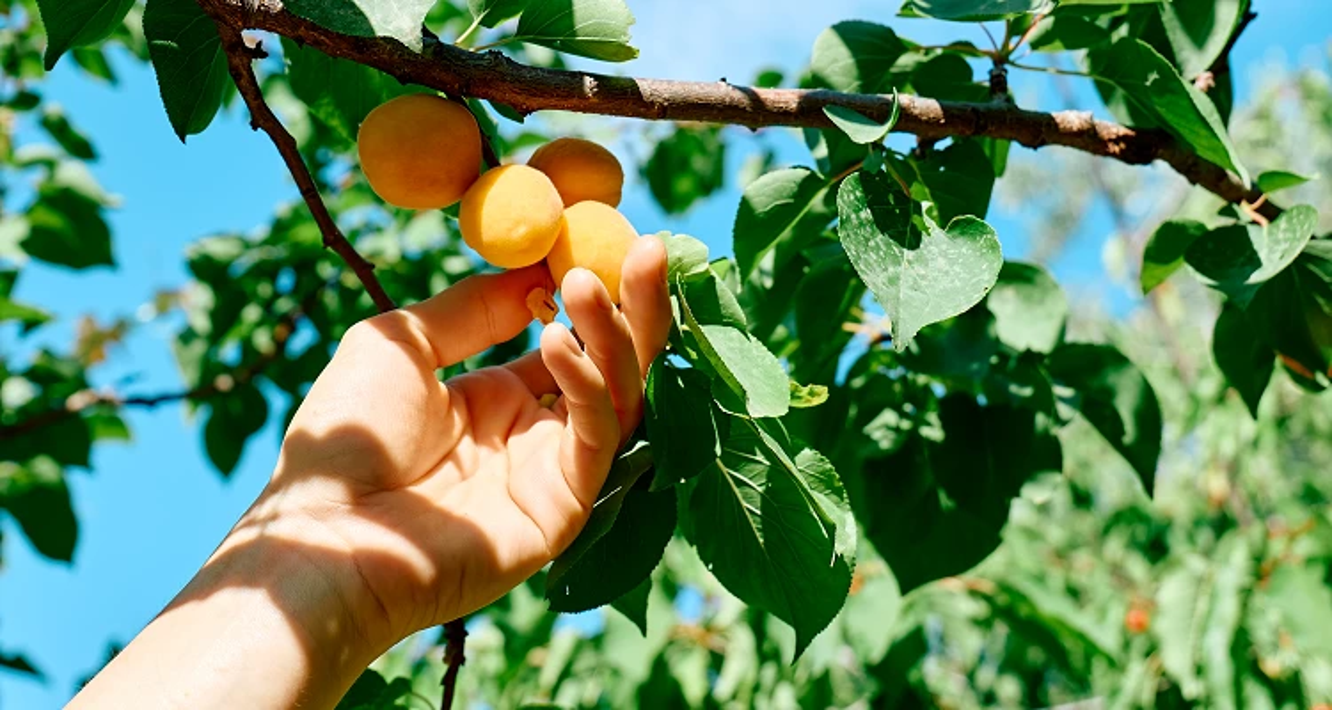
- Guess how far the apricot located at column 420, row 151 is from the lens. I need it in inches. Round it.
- Roughly 20 inches
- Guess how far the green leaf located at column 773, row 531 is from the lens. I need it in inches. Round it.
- Roughly 22 inches
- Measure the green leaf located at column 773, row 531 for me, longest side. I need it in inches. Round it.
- Roughly 3 inches
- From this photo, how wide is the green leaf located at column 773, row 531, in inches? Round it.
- Roughly 2 inches
